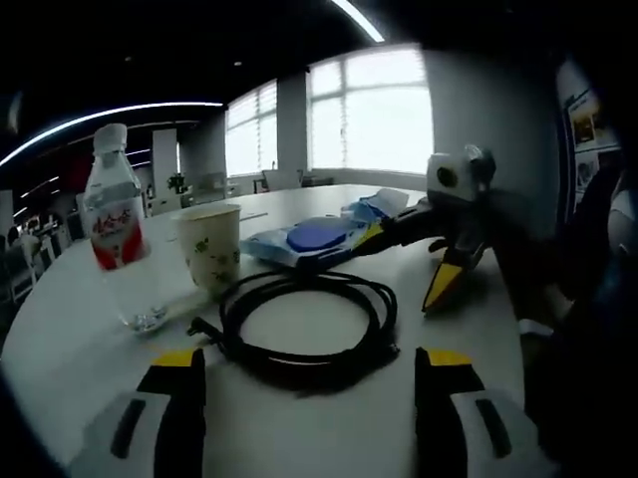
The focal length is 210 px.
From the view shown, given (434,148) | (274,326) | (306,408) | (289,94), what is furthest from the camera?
(289,94)

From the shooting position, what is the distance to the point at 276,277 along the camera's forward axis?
24.1cm

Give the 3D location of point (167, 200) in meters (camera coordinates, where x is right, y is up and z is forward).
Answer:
(-2.066, 0.744, 2.384)

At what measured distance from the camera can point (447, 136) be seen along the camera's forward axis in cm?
165.8

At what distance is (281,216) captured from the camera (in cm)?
55.4

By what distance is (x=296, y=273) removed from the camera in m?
0.228

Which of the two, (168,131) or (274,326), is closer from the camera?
(274,326)

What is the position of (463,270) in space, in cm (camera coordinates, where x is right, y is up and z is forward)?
(15.0, -1.7, 17.6)

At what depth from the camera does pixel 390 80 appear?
5.998ft

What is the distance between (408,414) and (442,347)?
0.065 meters

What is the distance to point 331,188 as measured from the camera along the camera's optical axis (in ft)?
4.723

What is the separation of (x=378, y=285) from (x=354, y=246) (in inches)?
3.02

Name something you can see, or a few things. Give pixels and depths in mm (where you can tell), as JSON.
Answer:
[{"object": "cup", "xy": [209, 244], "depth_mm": 169}, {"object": "coiled cable", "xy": [309, 329]}, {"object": "bottle", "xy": [110, 224]}]

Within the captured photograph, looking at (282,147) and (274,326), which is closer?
(274,326)

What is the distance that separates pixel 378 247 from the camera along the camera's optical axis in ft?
0.843

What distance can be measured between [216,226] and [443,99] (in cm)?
258.8

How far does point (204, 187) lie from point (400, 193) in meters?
2.635

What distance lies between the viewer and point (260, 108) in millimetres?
3354
